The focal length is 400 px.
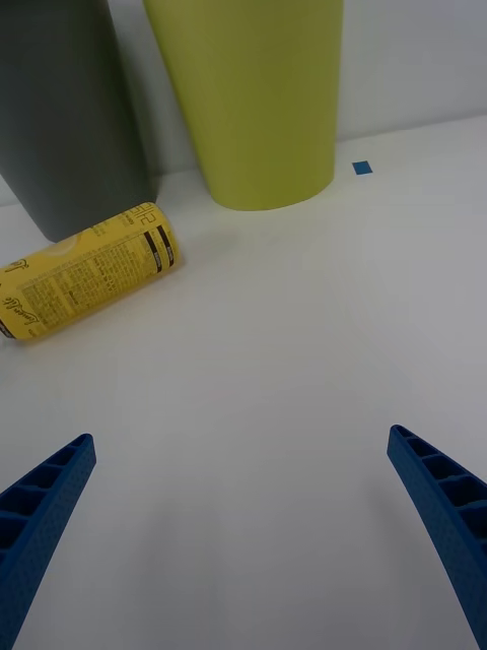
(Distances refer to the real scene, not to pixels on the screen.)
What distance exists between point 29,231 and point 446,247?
50.8cm

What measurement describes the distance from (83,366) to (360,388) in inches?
8.30

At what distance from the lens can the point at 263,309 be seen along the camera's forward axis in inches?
12.85

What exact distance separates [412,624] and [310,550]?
1.89 inches

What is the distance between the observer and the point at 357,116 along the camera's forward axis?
54.8 centimetres

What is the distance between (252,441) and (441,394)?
0.384 ft

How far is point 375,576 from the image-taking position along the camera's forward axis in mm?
176

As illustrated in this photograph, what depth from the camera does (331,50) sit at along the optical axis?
36.0cm

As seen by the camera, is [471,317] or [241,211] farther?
[241,211]

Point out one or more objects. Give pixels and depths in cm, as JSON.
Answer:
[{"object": "light green bin", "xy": [254, 96], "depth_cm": 36.3}, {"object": "gray bin", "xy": [61, 112], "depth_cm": 37.8}, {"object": "yellow-labelled plastic bottle", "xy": [86, 270], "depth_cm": 33.4}]

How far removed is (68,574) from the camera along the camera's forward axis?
0.201 meters

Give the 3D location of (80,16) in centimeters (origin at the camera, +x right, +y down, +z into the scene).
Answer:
(-14.5, -27.7, 35.4)

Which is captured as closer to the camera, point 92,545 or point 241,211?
point 92,545

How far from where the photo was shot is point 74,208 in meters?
0.448

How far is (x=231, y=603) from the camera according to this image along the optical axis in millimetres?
178

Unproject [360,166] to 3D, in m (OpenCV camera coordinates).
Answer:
(0.148, -0.199, 0.493)

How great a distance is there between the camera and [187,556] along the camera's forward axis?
197 mm

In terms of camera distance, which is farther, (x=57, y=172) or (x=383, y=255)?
(x=57, y=172)
